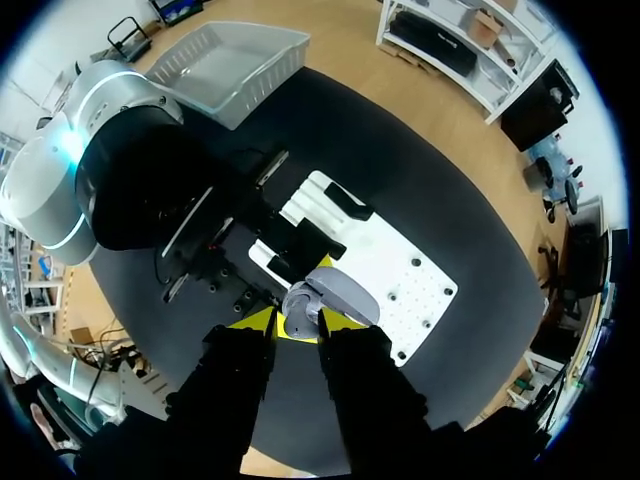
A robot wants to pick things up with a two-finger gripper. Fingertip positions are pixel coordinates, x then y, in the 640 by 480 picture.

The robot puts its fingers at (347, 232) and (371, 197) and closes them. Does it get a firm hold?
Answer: Yes

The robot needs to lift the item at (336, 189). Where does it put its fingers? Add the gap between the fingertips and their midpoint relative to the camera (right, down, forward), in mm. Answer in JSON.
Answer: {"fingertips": [[337, 217], [354, 194]], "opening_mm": 42, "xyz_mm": [54, -39, 285]}

